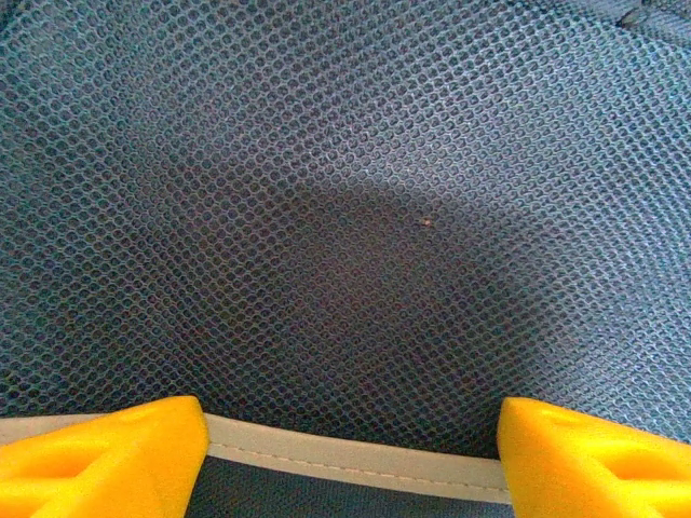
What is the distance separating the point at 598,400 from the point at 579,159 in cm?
5.7

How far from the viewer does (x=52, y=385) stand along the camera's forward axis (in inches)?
3.70

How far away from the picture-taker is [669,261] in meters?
0.100

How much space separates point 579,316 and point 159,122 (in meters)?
0.105

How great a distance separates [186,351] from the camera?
0.331 feet

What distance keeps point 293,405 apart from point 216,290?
34 mm

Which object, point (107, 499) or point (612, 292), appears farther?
point (612, 292)

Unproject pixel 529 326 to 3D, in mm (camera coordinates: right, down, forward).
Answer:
(44, 15, 101)

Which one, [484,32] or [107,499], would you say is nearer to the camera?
[107,499]

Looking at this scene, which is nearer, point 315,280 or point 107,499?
point 107,499

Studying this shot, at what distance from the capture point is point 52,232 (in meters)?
0.091

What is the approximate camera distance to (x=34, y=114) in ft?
0.287

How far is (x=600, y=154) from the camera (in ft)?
0.312

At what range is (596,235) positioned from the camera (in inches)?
3.89

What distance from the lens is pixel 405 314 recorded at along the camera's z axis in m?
0.101

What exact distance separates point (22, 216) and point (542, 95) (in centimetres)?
11.5

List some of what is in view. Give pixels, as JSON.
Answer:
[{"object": "pale grey trim band", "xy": [356, 459]}]

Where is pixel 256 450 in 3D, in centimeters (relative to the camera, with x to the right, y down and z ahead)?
(-2.1, 4.5, 10.2)
